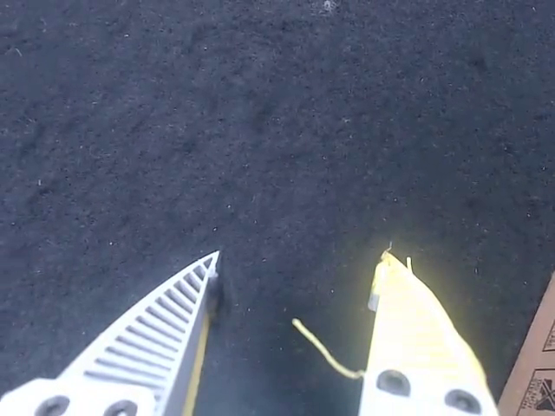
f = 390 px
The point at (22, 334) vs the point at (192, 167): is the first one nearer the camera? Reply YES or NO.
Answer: YES
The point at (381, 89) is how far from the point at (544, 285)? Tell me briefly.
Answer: I get 0.139 metres.
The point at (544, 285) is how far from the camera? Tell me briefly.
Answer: Roughly 0.199 metres from the viewpoint.
